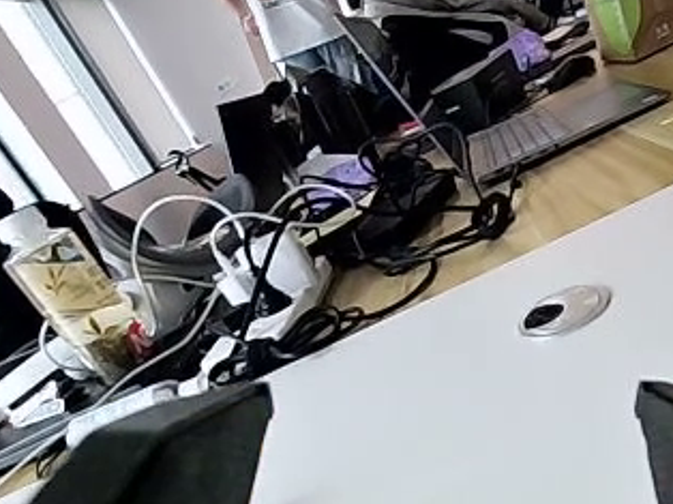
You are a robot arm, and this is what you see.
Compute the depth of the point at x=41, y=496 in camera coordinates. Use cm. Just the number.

6.9

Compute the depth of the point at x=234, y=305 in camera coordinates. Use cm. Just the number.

67.5

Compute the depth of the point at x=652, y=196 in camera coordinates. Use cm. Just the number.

47.2

